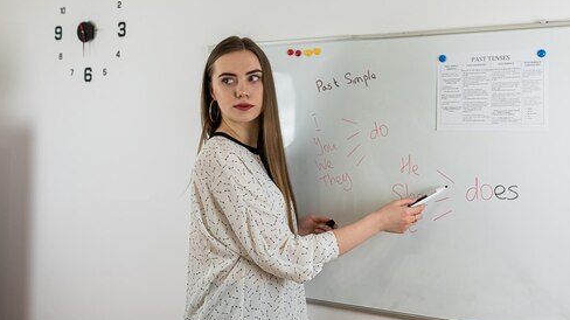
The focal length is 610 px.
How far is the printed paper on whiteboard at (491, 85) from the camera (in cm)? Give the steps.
Edges: (435, 89), (546, 89)
Real size ≈ 29.9 cm
Size in pixels = 546 - 435 = 111 px
Distance = focal length * real size / size in pixels = 610 * 29.9 / 111 = 164.3 cm
